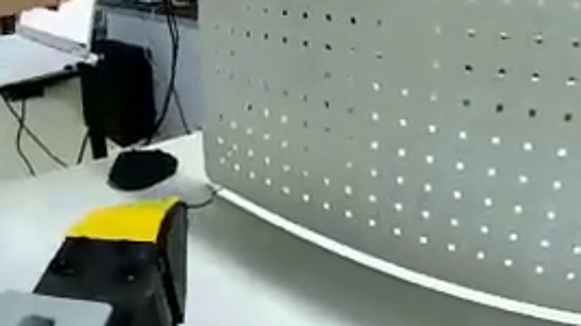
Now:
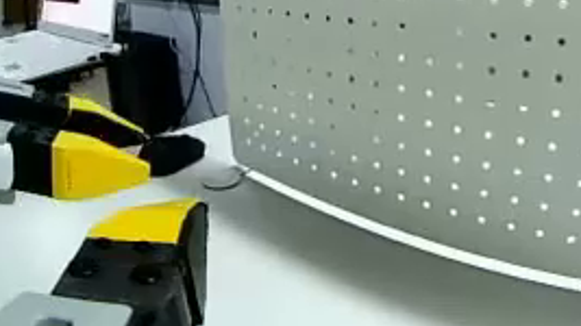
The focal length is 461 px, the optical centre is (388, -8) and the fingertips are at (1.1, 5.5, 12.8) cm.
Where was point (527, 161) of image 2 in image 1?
[499, 193]
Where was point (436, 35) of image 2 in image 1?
[413, 66]
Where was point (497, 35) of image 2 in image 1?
[473, 69]
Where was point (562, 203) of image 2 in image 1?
[532, 233]
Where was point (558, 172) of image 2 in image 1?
[528, 204]
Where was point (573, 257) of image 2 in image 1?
[541, 287]
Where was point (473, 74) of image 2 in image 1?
[448, 106]
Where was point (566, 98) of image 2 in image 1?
[542, 133]
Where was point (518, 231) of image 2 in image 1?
[487, 260]
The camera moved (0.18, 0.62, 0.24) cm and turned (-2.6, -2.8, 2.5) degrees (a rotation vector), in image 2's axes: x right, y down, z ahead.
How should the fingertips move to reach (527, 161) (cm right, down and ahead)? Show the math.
Same point in image 1: (499, 193)
Lens distortion: too large to triangulate
Depth by eye ≈ 31.4 cm
Right of the camera ≈ 10.2 cm
Down from the camera ≈ 12.6 cm
From the fingertips = (right, down, depth) − fingertips = (10.2, 12.6, 31.4) − (1.1, 5.5, 12.8) = (9.1, 7.1, 18.6) cm
Is that point where the fingertips would close? no
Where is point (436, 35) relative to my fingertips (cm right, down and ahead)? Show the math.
Same point in image 1: (413, 66)
Lens distortion: small
Without the rotation = (413, 66) rotated by (2.6, 2.8, -2.5) degrees = (438, 43)
Shift in y = 43 − 35 = 8 px, too small to triangulate
Depth by eye ≈ 34.8 cm
Right of the camera = (x − centre x) × depth / focal length = (436 − 388) × 34.8 / 461 = 3.6 cm
Down from the camera = (y − centre y) × depth / focal length = (35 − (-8)) × 34.8 / 461 = 3.2 cm
From the fingertips = (right, down, depth) − fingertips = (3.6, 3.2, 34.8) − (1.1, 5.5, 12.8) = (2.5, -2.3, 22.0) cm
Is that point where the fingertips would close? no
